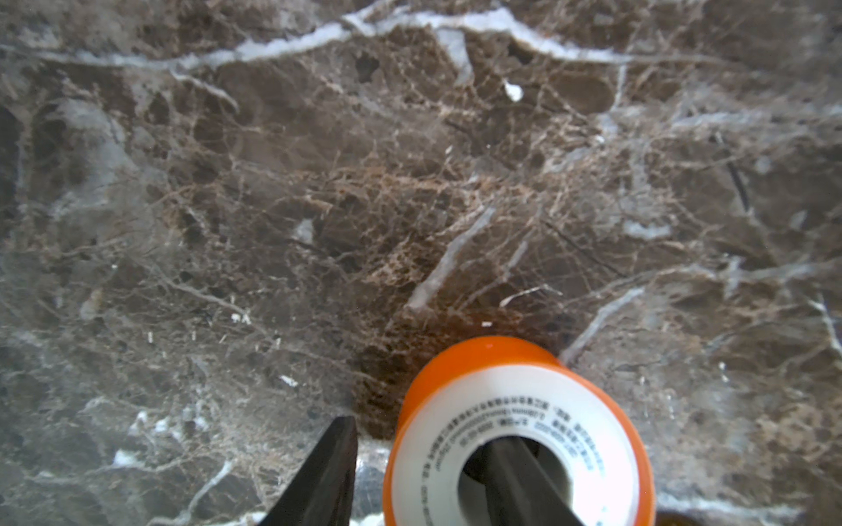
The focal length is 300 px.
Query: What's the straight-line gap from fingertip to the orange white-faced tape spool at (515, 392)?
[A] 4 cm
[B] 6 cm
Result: A
